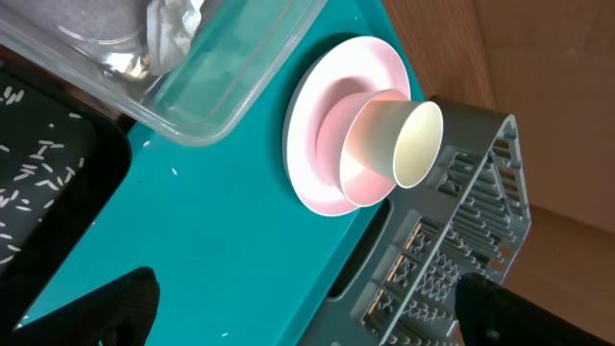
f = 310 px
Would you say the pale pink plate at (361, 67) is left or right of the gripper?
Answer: From what I can see, right.
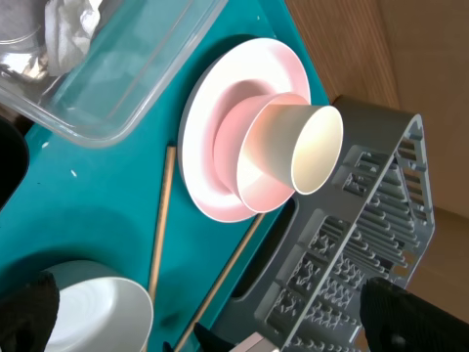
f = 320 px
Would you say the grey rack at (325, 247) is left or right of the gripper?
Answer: From what I can see, right.
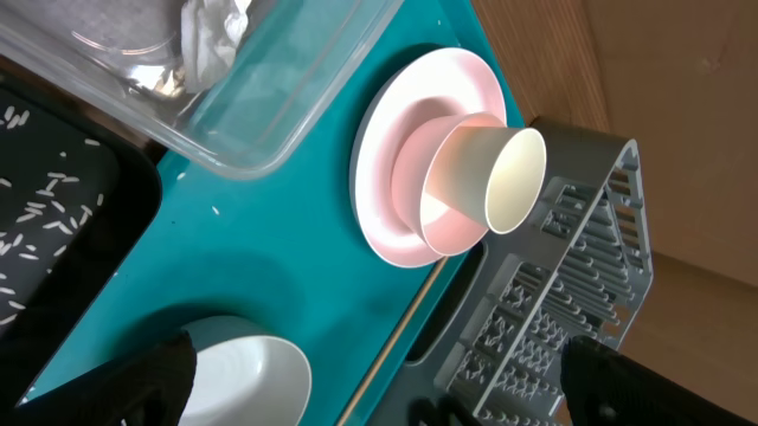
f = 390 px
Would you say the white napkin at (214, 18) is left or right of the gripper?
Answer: From what I can see, left.
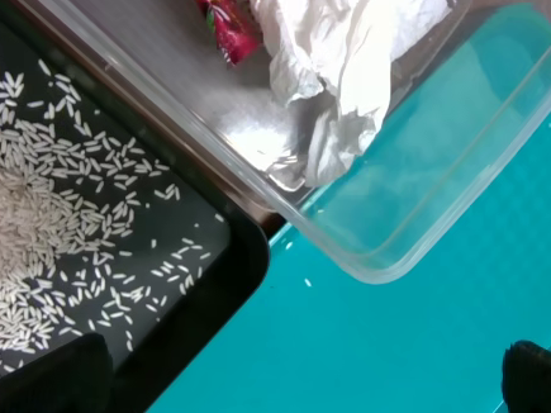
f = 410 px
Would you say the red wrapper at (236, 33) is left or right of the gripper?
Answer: From what I can see, left.
